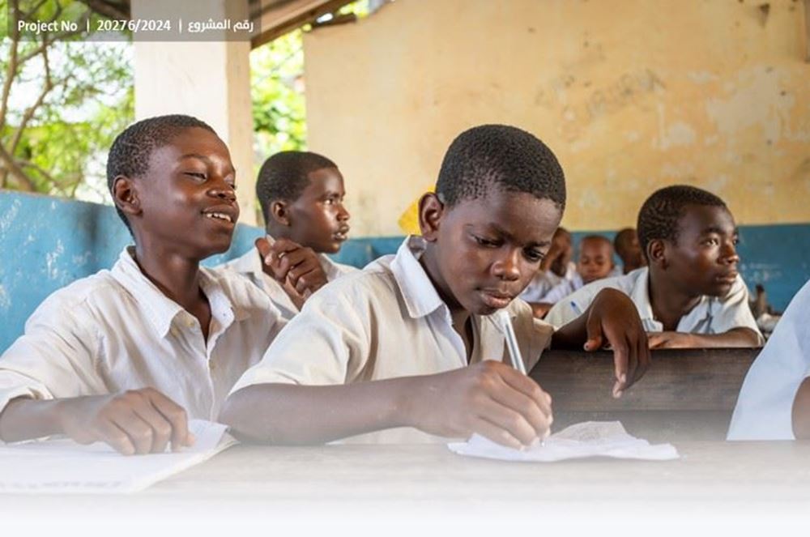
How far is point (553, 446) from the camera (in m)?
1.005
